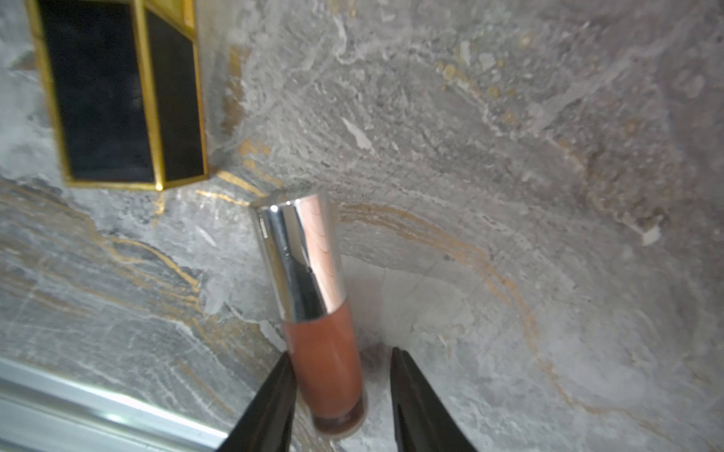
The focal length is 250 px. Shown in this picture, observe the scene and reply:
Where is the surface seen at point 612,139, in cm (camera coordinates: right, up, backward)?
(8.8, 2.6, -8.4)

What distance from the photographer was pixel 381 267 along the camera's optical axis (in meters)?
0.091

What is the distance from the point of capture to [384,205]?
85 millimetres

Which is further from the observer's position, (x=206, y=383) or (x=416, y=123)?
(x=206, y=383)

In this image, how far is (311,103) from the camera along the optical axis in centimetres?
7.7

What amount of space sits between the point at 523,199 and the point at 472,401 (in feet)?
0.267

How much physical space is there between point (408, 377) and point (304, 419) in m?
0.056

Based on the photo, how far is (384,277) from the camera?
0.301 ft

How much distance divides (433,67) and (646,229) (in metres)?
0.096

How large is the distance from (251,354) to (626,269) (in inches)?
5.75

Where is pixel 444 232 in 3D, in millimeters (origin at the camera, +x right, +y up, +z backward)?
(34, -3, -89)

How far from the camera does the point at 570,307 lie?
9.8cm

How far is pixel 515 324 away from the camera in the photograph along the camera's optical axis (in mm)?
99

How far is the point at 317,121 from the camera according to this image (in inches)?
3.08

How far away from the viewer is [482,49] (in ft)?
0.248

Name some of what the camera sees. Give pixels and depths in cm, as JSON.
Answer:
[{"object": "mirrored silver cap", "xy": [302, 260], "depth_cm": 7.2}, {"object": "grey marbled tabletop", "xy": [510, 156], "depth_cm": 8.4}]

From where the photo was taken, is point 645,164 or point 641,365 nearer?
point 645,164
